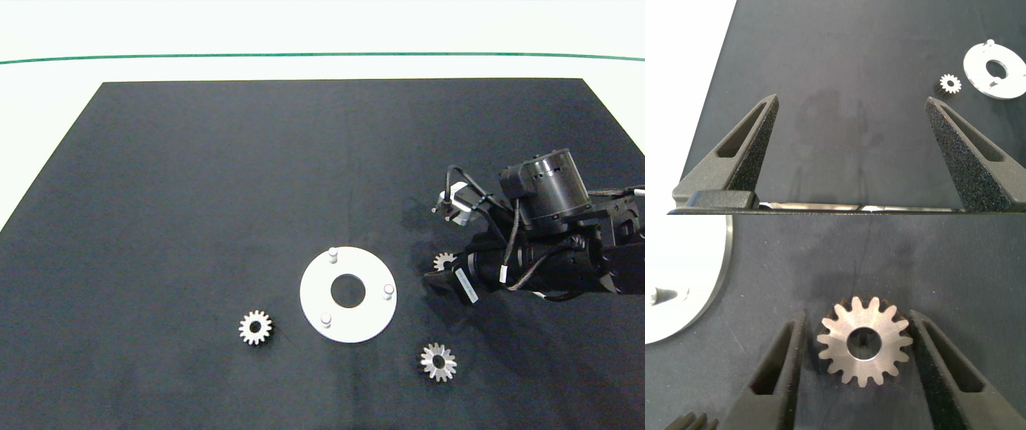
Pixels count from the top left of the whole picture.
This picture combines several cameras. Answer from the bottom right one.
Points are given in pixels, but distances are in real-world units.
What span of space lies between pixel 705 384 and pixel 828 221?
11.8 cm

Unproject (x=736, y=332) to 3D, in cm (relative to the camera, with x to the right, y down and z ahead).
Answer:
(-5.6, 0.6, 14.1)

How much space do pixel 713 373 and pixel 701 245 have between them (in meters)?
0.073

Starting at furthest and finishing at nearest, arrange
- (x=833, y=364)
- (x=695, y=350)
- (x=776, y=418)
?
(x=695, y=350), (x=833, y=364), (x=776, y=418)

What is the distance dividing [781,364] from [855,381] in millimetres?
61

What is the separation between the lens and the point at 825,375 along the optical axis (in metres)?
0.142

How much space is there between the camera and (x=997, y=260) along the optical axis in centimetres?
12.2

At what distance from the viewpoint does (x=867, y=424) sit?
0.484ft

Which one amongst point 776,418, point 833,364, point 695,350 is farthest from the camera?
point 695,350

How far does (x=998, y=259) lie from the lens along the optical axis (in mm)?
122

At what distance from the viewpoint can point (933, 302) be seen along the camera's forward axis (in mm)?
129

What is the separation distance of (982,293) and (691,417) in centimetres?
18.2

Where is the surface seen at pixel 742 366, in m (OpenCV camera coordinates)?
(-0.055, 0.026, 0.145)

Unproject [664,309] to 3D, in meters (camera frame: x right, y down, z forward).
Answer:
(-0.092, -0.007, 0.132)

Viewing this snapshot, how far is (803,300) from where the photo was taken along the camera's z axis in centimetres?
13.4

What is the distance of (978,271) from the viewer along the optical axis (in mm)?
124

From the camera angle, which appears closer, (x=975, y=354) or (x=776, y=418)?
(x=776, y=418)

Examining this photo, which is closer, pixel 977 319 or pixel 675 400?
pixel 977 319

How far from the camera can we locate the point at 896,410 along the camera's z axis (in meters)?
0.144

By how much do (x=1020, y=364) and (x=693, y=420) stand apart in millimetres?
192

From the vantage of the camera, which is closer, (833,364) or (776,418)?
(776,418)

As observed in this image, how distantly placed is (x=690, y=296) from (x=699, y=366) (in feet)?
0.145

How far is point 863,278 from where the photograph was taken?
0.129 metres
